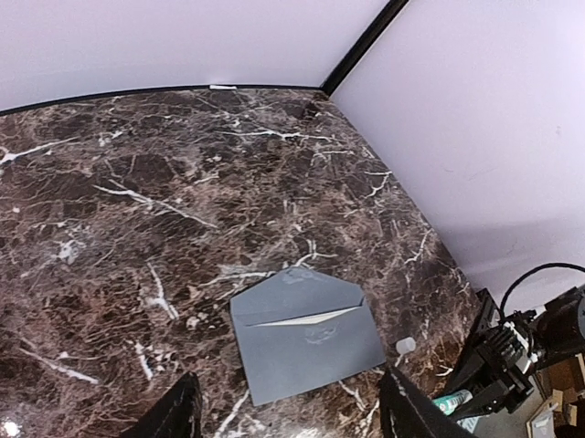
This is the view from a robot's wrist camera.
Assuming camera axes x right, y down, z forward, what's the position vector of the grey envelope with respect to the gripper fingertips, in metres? 0.024, 0.083, 0.289
